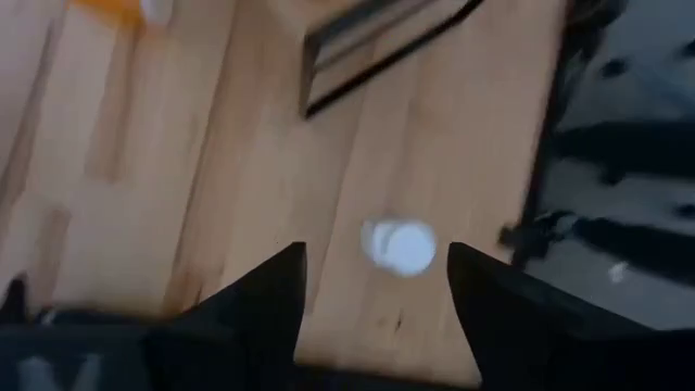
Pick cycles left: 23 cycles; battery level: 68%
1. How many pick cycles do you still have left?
I have 23 pick cycles left.
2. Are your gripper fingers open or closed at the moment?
Open
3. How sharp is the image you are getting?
Blurry and rather dim
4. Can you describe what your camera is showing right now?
I see a blurry view of a wooden tabletop with a small white object between my dark gripper fingers, a dark metal frame near the top, and a partly visible orange and white object in the top left corner.
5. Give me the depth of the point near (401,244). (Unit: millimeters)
275
